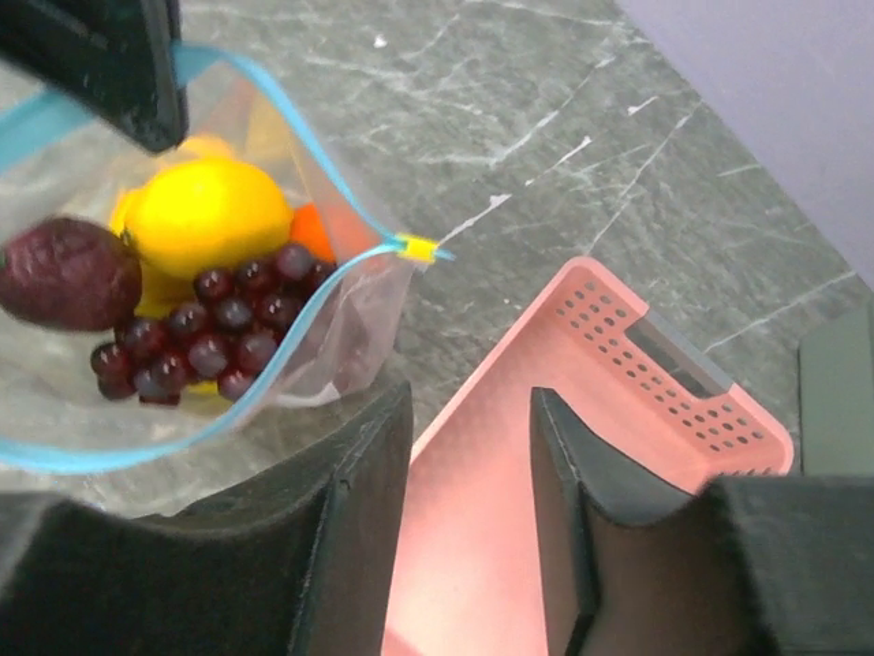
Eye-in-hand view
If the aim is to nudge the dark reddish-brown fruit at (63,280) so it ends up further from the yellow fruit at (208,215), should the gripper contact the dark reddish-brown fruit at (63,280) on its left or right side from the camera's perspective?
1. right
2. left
1.
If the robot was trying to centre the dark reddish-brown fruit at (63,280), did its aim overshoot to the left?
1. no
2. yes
1.
